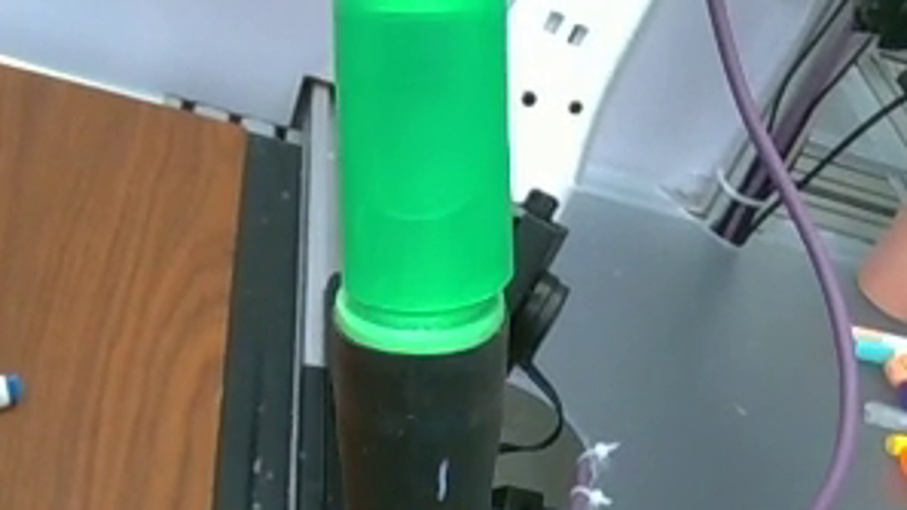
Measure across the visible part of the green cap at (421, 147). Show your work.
True size ≈ 1.5 cm
Endpoints: (341, 148), (509, 147)
Size in the image = √((509 − 341)² + (148 − 147)²) = 168 px
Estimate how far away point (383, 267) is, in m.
0.106
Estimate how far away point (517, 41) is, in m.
0.453
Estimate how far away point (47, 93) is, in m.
0.674
